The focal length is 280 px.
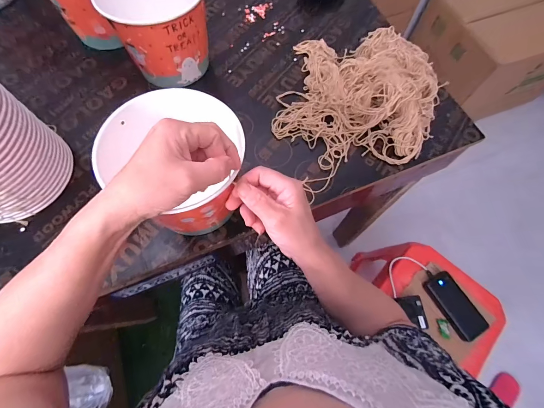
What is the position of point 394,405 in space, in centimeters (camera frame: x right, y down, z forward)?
(9.6, 15.7, 21.6)

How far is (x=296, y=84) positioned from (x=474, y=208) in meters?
1.619

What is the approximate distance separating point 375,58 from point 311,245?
1.181ft

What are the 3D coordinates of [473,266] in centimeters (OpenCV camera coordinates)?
(126.3, 39.0, 173.4)

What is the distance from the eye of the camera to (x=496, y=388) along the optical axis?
1.085 m

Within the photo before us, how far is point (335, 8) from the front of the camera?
0.609 metres

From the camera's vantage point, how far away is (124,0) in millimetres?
415

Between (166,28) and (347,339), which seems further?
(166,28)

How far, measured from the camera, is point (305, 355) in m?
0.270

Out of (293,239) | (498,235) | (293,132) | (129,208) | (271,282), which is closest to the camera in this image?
(129,208)

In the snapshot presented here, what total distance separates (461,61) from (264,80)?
3.858ft

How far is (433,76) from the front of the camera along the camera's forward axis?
1.544 ft

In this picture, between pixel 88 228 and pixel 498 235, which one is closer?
pixel 88 228

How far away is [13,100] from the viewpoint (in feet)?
1.230

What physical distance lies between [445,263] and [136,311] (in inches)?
41.62

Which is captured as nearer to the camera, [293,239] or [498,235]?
[293,239]

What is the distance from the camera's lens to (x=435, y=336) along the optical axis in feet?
2.215

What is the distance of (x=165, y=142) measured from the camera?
22.1 cm

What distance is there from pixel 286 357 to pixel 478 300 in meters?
0.664

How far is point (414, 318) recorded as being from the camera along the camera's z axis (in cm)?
66.1

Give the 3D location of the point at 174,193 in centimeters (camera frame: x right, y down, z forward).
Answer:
(-7.9, -0.9, 22.4)

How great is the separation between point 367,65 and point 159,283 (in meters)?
0.504

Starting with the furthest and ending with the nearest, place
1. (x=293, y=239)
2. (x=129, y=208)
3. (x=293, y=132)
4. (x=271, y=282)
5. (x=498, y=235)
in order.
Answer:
1. (x=498, y=235)
2. (x=271, y=282)
3. (x=293, y=132)
4. (x=293, y=239)
5. (x=129, y=208)
